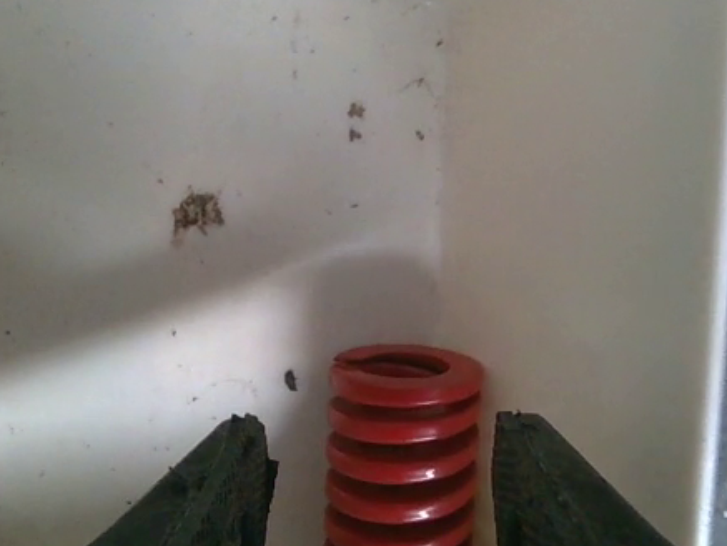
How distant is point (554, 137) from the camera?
0.335 feet

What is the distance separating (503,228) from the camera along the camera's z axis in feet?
0.38

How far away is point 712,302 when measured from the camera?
0.253 feet

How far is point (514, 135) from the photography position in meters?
0.11

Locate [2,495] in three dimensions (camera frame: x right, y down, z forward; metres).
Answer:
(-0.066, 0.041, 0.121)

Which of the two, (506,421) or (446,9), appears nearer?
(506,421)

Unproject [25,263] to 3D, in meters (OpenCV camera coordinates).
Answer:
(-0.061, -0.002, 0.118)

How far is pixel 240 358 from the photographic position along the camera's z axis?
0.13 metres

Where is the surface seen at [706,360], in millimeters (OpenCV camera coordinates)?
(42, 11, 78)

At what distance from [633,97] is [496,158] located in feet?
0.11

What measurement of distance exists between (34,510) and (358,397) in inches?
2.58

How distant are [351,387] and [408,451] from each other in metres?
0.01

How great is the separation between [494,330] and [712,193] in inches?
2.01

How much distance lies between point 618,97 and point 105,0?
90mm

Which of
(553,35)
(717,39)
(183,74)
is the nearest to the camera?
(717,39)

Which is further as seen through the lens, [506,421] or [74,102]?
[74,102]

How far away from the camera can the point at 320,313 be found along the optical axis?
5.30 inches

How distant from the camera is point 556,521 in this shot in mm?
65

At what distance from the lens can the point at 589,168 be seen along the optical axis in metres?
0.10

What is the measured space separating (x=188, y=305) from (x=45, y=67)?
0.163 feet

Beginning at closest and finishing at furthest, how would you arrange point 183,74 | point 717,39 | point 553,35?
point 717,39 → point 553,35 → point 183,74

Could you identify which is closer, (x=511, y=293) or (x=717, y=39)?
(x=717, y=39)

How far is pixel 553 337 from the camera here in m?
0.10
